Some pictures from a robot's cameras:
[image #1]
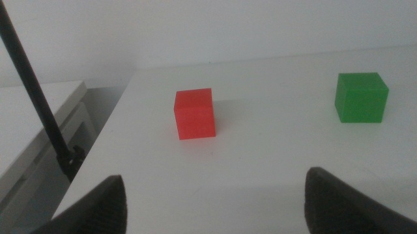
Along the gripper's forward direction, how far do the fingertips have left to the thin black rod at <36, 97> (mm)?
307 mm

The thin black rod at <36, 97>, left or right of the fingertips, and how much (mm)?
left 250 mm

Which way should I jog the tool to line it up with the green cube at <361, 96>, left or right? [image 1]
right

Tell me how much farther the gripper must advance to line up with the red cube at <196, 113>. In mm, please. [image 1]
272 mm

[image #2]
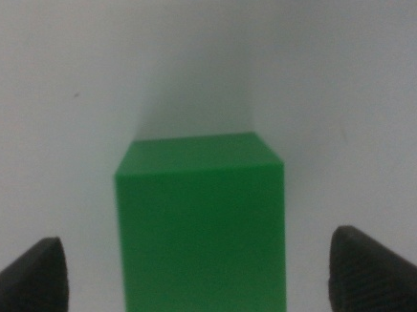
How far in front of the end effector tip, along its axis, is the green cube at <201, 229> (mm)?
11 mm

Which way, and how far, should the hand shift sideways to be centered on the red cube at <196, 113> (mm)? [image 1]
left 19 mm

